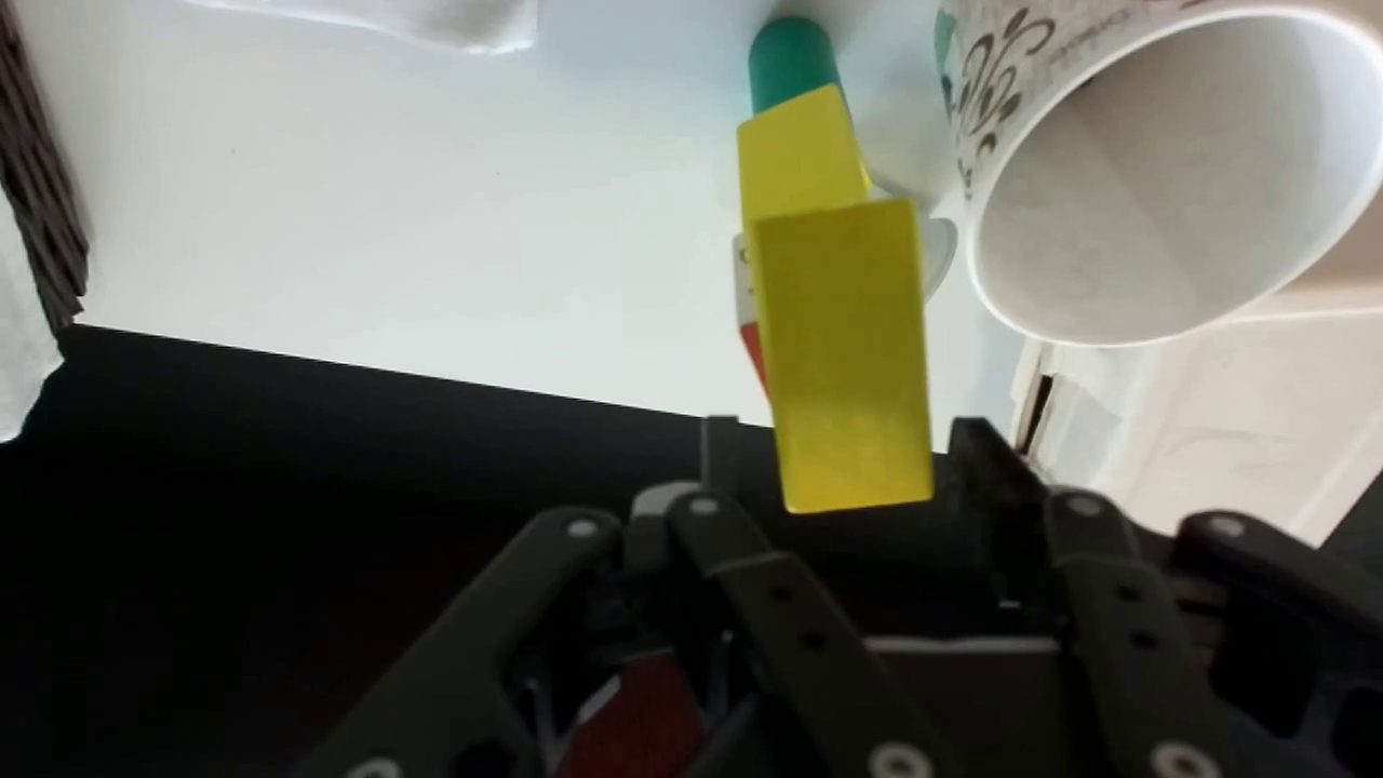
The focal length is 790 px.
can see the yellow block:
yes
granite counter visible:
no
